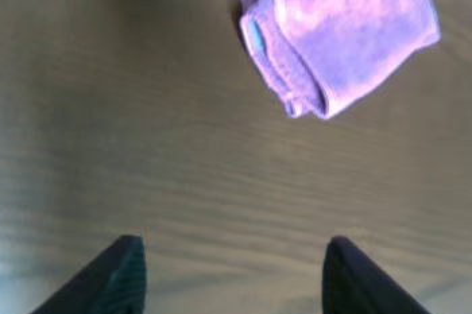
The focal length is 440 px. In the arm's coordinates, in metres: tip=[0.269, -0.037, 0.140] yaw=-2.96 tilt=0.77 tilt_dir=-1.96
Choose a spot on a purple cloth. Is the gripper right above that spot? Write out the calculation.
Purple cloth: pixel (339, 19)
Going straight down, the gripper lands at: (91, 209)
Gap right in the picture ≈ 0.140 m
Gap up in the picture ≈ 0.118 m
Picture right, in the arm's axes = (cos(yaw), sin(yaw)) = (cos(-2.96), sin(-2.96)) = (-0.984, -0.181)
Picture up, in the arm's axes = (-sin(yaw), cos(yaw)) = (0.181, -0.984)
Move = gap right × picture right + gap up × picture up = 0.140 × (-0.984, -0.181) + 0.118 × (0.181, -0.984) = (-0.116, -0.141) m
New position = tip + move = (0.269, -0.037) + (-0.116, -0.141) = (0.153, -0.178) m
Length of the move = √((-0.116)² + (-0.141)²) = 0.183 m
Lined up (within 0.02 m)? 0.183 ≥ 0.02, so no
